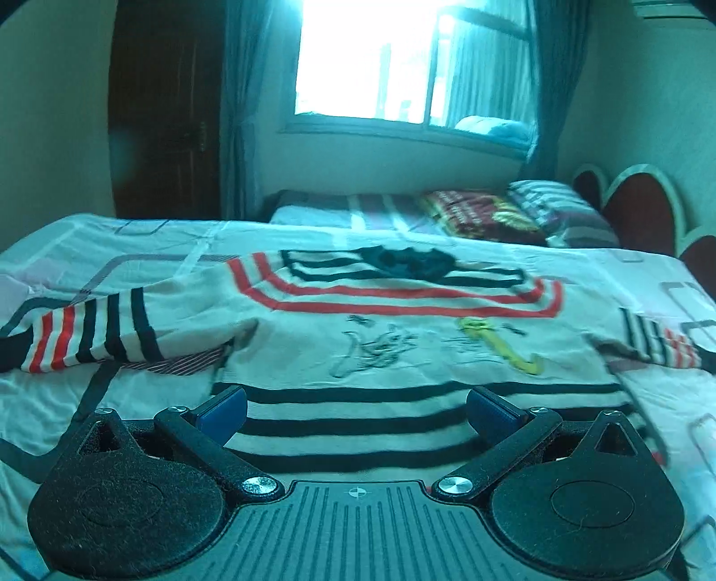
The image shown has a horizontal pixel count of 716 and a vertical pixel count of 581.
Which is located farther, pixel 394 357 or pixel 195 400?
pixel 394 357

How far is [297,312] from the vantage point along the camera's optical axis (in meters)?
0.386

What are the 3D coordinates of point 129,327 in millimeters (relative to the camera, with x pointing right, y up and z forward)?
(-266, -19, 324)

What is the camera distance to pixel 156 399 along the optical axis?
0.259 meters

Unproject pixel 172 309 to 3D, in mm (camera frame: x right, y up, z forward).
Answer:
(-224, 2, 359)

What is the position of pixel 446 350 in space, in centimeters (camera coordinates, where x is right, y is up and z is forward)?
(9.5, -4.2, 35.4)

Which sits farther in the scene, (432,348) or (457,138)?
(457,138)

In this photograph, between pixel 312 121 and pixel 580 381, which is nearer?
pixel 580 381

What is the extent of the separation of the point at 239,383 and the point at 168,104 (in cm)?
209.3

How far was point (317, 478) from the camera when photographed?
0.219 metres

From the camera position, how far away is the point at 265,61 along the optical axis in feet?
4.718

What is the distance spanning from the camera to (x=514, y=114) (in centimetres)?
207.9

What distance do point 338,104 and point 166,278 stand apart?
187.2 centimetres

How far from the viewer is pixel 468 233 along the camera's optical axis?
1.407 m

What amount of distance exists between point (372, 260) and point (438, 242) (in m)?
0.182

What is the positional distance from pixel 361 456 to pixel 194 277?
333 millimetres

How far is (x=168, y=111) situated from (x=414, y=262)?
6.521 ft

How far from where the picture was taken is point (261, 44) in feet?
4.373

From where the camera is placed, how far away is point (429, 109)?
5.961 feet

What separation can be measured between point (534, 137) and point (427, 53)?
36.02 inches

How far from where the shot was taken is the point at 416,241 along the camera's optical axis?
0.613 meters

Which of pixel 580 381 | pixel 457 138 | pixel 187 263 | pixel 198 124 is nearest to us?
pixel 580 381

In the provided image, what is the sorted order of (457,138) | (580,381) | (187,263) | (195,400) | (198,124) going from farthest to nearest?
(457,138), (198,124), (187,263), (580,381), (195,400)
